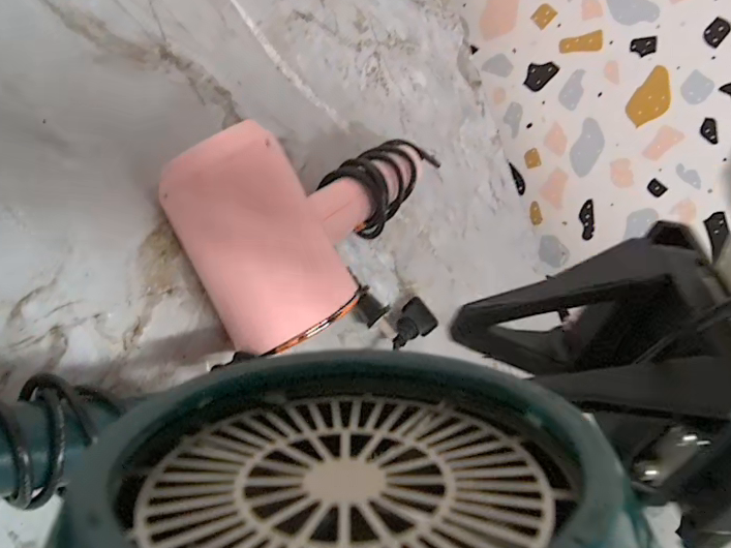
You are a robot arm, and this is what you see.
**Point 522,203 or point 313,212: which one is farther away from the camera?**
point 522,203

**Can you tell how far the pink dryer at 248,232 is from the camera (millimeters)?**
357

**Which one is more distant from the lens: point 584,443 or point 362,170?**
point 362,170

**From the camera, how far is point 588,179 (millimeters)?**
795

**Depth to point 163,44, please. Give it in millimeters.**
430

